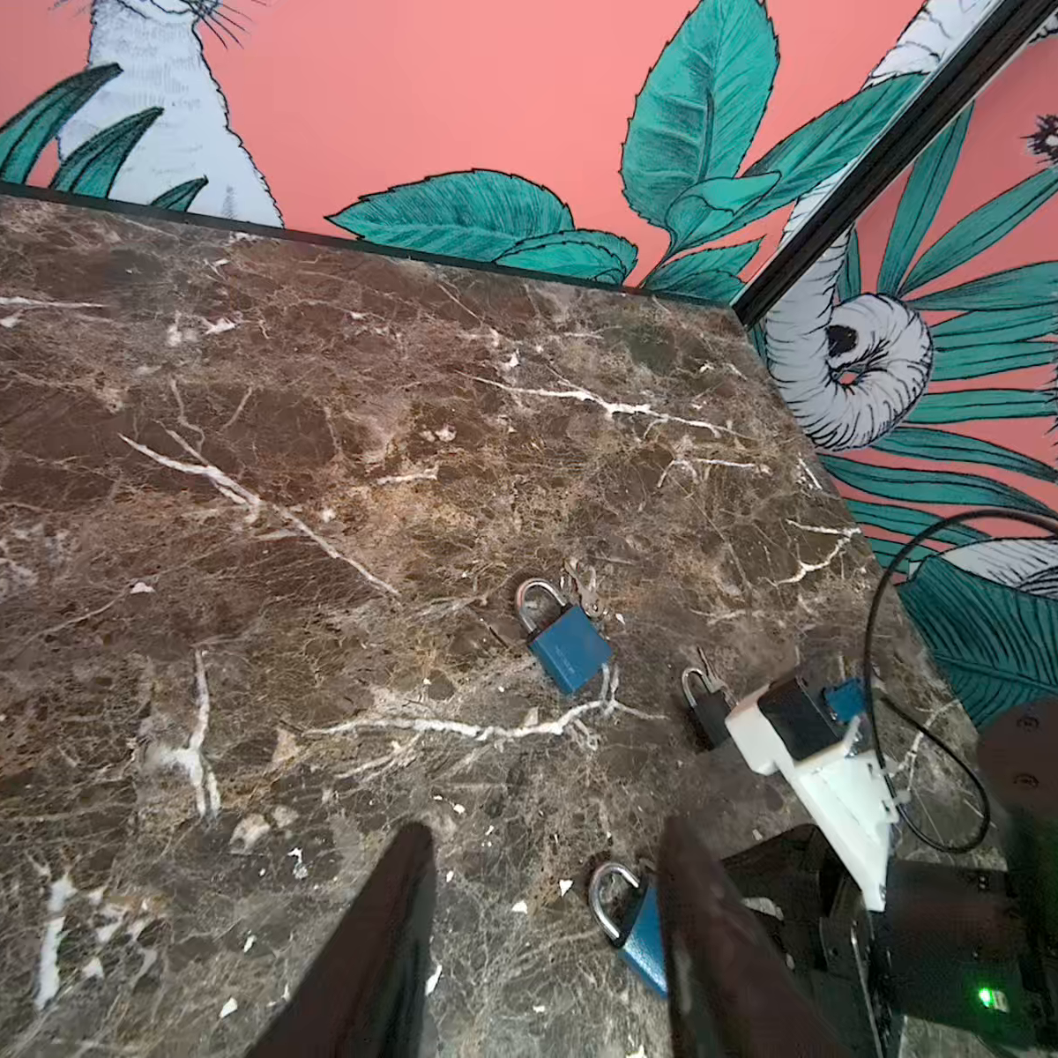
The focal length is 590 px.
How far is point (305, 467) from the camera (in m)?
0.367
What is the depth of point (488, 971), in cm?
28.4
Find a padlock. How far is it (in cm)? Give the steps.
Position in the image: (569, 644)
Edges: (521, 583), (592, 677)
Apparent size = sqrt((592 - 521)^2 + (677 - 583)^2) = 118 px
Actual size ≈ 7.4 cm
Distance = focal length * actual size / apparent size = 590 * 7.4 / 118 = 37.0 cm
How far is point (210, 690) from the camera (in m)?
0.287
